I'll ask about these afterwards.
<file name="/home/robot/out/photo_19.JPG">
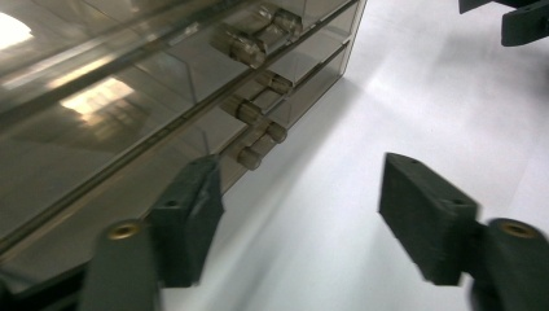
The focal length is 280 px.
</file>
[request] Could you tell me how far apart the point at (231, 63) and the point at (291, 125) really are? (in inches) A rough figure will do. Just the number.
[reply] 3
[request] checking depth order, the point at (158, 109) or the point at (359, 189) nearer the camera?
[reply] point at (158, 109)
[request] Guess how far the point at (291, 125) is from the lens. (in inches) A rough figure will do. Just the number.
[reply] 8
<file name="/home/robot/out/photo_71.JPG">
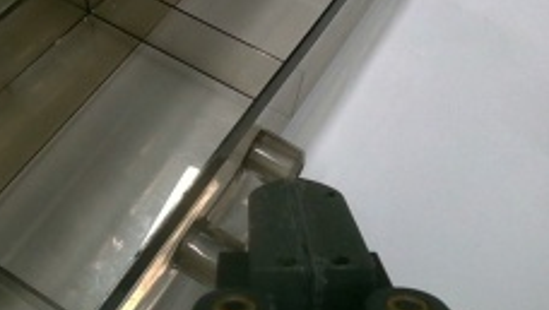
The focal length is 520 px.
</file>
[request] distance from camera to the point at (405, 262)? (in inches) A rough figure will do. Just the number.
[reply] 5
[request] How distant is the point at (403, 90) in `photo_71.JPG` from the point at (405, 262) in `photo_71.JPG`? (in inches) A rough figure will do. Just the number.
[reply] 2
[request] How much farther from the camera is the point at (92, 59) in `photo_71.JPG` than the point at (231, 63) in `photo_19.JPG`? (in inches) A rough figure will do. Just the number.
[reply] 1
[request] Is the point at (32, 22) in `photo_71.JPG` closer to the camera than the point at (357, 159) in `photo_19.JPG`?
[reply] Yes.
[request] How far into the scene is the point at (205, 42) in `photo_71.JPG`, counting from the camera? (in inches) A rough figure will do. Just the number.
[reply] 6
